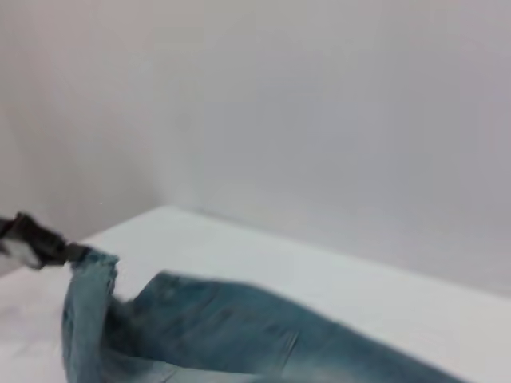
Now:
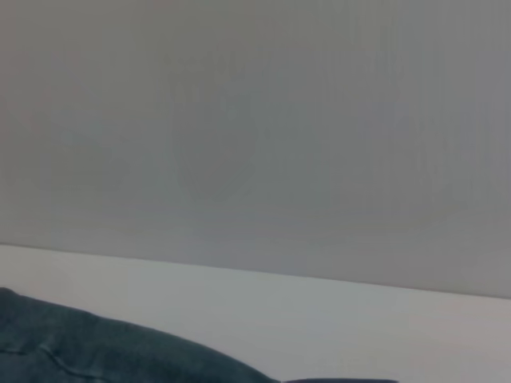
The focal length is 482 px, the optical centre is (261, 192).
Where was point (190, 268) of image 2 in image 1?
[398, 265]
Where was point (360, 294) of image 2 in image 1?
out of view
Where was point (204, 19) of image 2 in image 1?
[436, 77]
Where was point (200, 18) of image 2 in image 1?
[433, 76]
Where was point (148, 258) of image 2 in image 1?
[363, 251]
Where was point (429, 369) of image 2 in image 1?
out of view
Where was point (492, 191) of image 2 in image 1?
out of view
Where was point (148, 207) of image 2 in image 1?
[367, 212]
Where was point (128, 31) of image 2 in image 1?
[371, 81]
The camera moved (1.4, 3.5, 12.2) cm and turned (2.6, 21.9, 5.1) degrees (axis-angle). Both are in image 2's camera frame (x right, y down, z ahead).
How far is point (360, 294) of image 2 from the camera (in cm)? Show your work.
Match in image 1: out of view, so can't triangulate
Depth ≈ 37.8 cm
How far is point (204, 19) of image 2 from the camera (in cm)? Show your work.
Match in image 1: (436, 77)
Lens distortion: small
Corrected for the turn = (436, 77) rotated by (-2.6, -21.9, -5.1) degrees = (235, 100)
Disparity in y = 100 - 19 = 81 px
Pixels from centre = 100 - 192 = -92 px
Depth = (focal length * move down - pixels from centre * move ahead) / disparity = (482 * 3.5 - (-92) * 12.2) / 81 = (1687 - (-1122.4)) / 81 = 2809.4 / 81 = 34.7 cm
